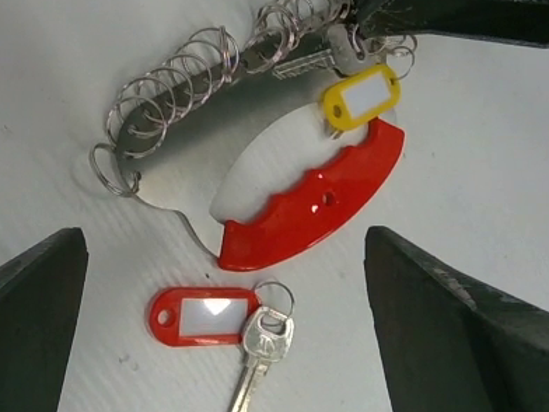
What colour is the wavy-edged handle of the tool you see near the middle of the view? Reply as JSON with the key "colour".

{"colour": "red"}

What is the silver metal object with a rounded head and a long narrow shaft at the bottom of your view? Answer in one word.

Key

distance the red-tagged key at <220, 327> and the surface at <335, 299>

approximately 0.058 m

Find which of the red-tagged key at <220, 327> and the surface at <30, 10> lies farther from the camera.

the red-tagged key at <220, 327>

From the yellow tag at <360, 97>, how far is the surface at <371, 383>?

approximately 0.131 m

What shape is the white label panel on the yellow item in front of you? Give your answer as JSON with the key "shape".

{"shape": "rectangle"}

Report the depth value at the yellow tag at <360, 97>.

approximately 0.257 m

